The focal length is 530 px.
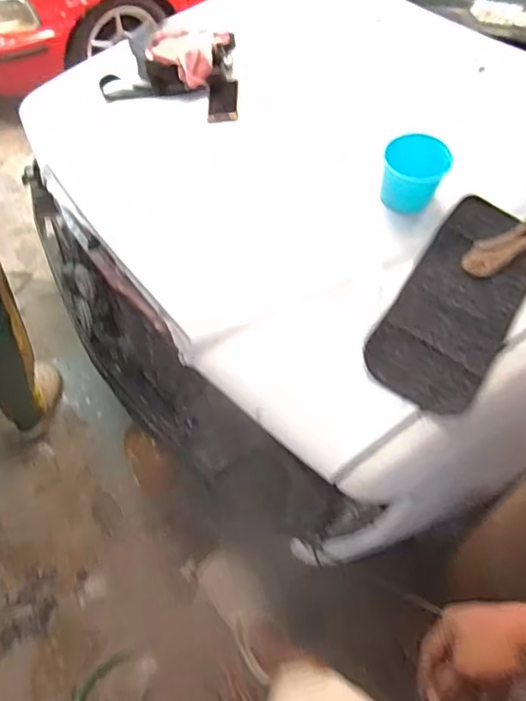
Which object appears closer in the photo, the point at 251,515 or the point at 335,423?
the point at 335,423

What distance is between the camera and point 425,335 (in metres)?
0.948

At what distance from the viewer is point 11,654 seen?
4.304 feet

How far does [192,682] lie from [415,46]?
1585mm

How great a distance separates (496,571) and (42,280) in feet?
5.728

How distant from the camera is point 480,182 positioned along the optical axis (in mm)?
1142

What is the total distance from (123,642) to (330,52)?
5.063 feet

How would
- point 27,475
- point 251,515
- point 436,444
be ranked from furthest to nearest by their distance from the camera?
1. point 27,475
2. point 251,515
3. point 436,444

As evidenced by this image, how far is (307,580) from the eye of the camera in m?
1.139

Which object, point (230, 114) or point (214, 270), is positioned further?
point (230, 114)

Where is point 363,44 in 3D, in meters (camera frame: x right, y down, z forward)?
(0.253, -0.778, 1.297)

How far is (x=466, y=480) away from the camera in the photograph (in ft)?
3.071

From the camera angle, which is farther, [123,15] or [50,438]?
[123,15]

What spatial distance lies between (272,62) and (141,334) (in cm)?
75.9

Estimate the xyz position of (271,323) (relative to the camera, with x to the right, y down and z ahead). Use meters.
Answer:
(0.012, -0.054, 0.966)

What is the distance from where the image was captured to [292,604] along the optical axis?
3.760 ft

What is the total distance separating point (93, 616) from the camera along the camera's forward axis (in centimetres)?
137.9

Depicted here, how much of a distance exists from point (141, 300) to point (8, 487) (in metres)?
0.841

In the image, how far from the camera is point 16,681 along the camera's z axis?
1.286m

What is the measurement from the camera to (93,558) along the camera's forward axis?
1.460 meters

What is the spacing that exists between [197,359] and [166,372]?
0.195 m

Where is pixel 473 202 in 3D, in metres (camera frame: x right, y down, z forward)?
(0.415, -0.301, 1.076)

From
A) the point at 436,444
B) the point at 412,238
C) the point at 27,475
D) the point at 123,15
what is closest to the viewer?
the point at 436,444
